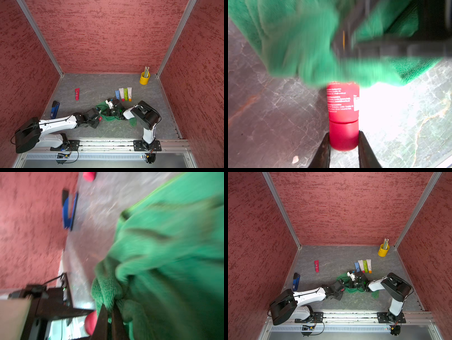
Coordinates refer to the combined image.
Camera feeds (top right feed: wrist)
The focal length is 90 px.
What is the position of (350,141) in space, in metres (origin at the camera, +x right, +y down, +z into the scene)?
(0.009, 0.044, 0.078)

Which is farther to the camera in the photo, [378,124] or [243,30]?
[378,124]

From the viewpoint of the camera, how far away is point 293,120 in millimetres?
106

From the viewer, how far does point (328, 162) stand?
0.242 ft

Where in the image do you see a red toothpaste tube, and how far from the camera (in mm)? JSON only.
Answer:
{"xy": [343, 101], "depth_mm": 77}

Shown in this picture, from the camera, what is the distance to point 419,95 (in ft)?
0.39

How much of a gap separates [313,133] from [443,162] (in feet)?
0.63

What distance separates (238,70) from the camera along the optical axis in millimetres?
97

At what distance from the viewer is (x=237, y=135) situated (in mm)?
101

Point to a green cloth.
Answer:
(301,43)

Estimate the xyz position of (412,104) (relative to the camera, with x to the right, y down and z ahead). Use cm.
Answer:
(9.4, 2.5, 11.9)

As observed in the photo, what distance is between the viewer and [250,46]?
0.10 meters

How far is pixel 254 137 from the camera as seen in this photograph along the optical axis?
10.3cm

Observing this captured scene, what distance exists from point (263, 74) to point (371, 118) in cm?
12.9

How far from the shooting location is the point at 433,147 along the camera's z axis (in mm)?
128

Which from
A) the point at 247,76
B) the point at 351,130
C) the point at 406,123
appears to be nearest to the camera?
the point at 351,130

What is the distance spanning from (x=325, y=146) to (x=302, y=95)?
0.06m

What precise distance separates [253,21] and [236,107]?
3.16 inches
